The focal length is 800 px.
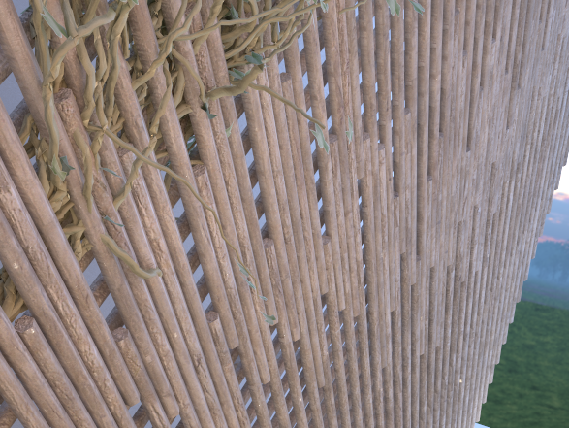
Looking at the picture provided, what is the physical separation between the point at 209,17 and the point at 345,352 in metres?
1.34

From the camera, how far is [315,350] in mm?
2229

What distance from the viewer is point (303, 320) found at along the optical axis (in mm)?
2110

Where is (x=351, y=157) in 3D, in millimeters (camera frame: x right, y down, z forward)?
(159, -120, 2167)

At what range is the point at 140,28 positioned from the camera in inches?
54.4

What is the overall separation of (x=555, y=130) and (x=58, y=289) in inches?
131

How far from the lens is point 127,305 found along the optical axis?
1.43 meters

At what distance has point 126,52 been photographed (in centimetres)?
134

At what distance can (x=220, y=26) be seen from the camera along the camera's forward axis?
159 centimetres

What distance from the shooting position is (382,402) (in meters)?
2.87

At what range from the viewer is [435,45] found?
252cm

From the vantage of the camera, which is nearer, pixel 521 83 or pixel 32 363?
pixel 32 363

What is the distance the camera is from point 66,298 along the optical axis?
1.28 meters

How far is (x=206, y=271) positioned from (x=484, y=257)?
88.1 inches

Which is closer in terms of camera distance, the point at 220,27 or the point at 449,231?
the point at 220,27

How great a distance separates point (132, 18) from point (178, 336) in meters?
0.52

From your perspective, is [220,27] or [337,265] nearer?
[220,27]

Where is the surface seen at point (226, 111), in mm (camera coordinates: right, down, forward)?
(-105, -166, 1630)

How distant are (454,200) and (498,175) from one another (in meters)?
0.53

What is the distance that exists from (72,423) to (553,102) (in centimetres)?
315

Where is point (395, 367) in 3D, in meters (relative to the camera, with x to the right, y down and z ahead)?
(0.40, 0.51, 2.96)

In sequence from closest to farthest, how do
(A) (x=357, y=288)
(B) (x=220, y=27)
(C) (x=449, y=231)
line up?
(B) (x=220, y=27)
(A) (x=357, y=288)
(C) (x=449, y=231)

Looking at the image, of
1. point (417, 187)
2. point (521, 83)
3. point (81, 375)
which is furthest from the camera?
point (521, 83)
